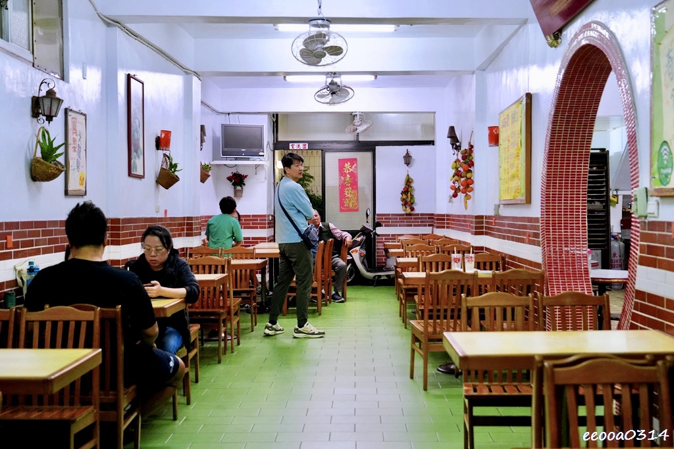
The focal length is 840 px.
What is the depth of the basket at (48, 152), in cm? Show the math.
Endpoints: (45, 127), (35, 182)
Real size ≈ 34.4 cm
Apparent size = √((45 - 35)² + (182 - 127)²) = 56 px
Depth = focal length · real size / apparent size = 840 · 34.4 / 56 = 516.0 cm
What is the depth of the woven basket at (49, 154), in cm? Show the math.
Endpoints: (45, 126), (34, 181)
Real size ≈ 34.6 cm
Apparent size = √((45 - 34)² + (181 - 126)²) = 56 px
Depth = focal length · real size / apparent size = 840 · 34.6 / 56 = 519.0 cm
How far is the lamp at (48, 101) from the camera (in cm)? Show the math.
Endpoints: (48, 78), (48, 124)
Real size ≈ 27.5 cm
Apparent size = 124 - 78 = 46 px
Depth = focal length · real size / apparent size = 840 · 27.5 / 46 = 502.2 cm
